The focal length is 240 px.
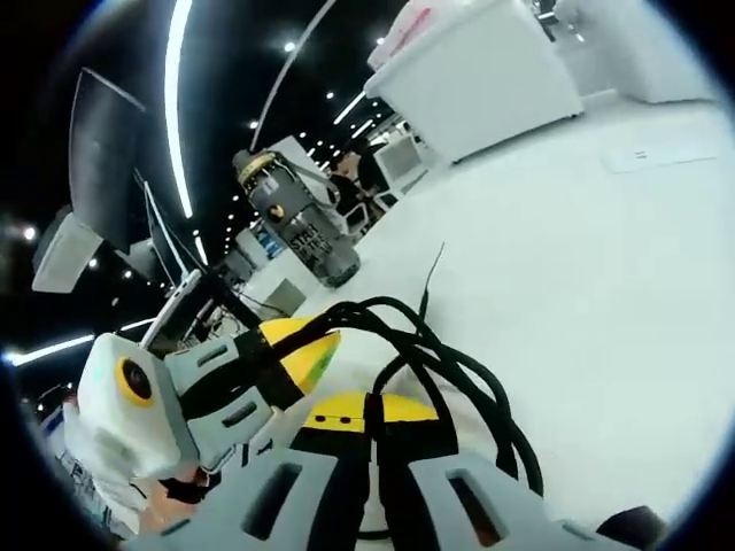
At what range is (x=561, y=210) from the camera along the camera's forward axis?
152 mm

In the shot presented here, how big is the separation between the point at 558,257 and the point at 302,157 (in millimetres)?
5309

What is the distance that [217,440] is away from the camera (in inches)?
3.62

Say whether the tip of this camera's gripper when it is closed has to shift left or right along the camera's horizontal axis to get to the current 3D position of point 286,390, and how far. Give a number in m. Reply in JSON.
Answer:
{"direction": "left", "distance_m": 0.067}

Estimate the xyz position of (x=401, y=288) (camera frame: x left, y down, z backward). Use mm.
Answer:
(-20, 12, -229)

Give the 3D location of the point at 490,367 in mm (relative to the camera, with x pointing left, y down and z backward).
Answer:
(-55, 46, -106)

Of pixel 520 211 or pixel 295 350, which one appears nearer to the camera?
pixel 295 350

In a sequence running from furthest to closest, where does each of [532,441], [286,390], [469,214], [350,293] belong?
[350,293], [469,214], [286,390], [532,441]

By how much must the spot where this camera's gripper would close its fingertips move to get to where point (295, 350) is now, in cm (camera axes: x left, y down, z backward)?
(6.5, -0.8, -1.5)

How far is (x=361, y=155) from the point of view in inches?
91.16

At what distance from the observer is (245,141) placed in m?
3.41

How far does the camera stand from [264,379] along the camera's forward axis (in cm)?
12.6

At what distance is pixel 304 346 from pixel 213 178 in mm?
4992

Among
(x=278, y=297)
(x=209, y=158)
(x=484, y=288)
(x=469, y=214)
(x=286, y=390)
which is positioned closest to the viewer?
(x=286, y=390)

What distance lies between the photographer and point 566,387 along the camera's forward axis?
0.07 m

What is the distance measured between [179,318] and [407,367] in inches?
19.37

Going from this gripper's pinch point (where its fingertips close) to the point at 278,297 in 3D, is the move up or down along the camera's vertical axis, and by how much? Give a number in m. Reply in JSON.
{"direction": "down", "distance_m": 0.115}

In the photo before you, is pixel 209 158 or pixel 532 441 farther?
pixel 209 158

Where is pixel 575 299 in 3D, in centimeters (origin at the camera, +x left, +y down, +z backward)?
(-10.2, 1.2, -9.6)

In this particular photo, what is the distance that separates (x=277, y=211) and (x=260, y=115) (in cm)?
422.4

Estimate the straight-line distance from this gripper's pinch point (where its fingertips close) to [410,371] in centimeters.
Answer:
1.4

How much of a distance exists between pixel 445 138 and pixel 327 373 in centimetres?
50.8

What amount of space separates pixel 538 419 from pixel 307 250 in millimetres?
316

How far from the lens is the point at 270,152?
29.3 cm

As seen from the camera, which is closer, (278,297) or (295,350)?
(295,350)

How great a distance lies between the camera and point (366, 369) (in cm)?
16.8

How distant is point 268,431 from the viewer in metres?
0.11
